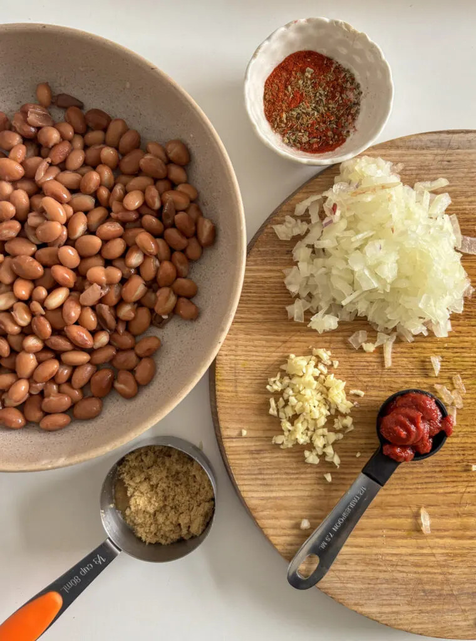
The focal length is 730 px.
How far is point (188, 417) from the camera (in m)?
0.391
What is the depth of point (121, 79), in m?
0.362
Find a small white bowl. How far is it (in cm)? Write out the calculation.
Pixel: (342, 52)
Edges: (253, 56), (391, 107)
Size in pixels = √((391 − 253)² + (107 − 56)²) = 147 px
True size ≈ 7.6 cm
Depth = focal length × true size ÷ size in pixels = 730 × 7.6 ÷ 147 = 37.7 cm
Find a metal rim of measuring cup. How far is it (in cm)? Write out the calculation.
Pixel: (126, 531)
Edges: (131, 556), (181, 439)
Size in pixels = √((181 − 131)² + (556 − 439)²) = 127 px
True size ≈ 6.6 cm
Depth = focal length × true size ÷ size in pixels = 730 × 6.6 ÷ 127 = 37.9 cm
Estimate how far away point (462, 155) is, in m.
0.391
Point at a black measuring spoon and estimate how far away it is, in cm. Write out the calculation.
Pixel: (352, 504)
Edges: (293, 585), (435, 397)
Size in pixels = √((435 − 293)² + (585 − 397)²) = 236 px
True size ≈ 11.8 cm
Depth = focal length × true size ÷ size in pixels = 730 × 11.8 ÷ 236 = 36.5 cm
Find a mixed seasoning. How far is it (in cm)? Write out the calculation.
Pixel: (312, 102)
Edges: (287, 57), (336, 148)
Size in pixels = √((336 − 287)² + (148 − 57)²) = 103 px
True size ≈ 5.5 cm
Depth = focal length × true size ÷ size in pixels = 730 × 5.5 ÷ 103 = 39.0 cm
